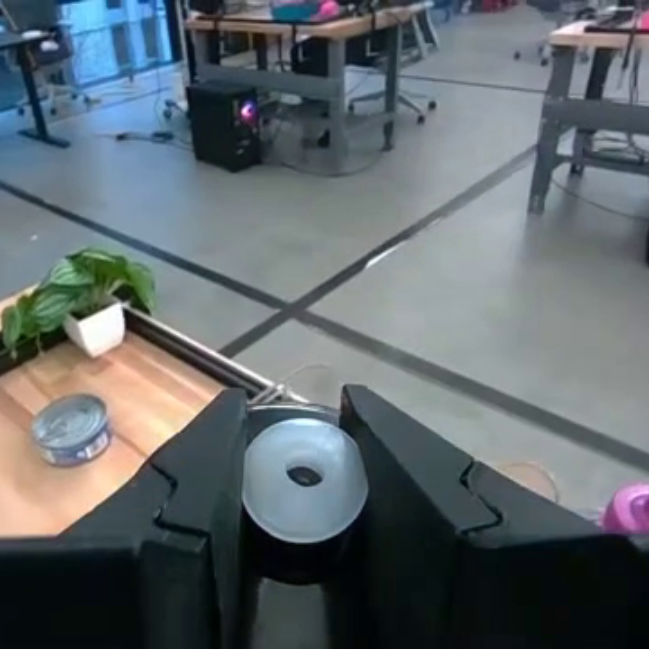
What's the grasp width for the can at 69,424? roughly 8.1 cm
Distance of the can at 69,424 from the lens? roughly 65.2 cm
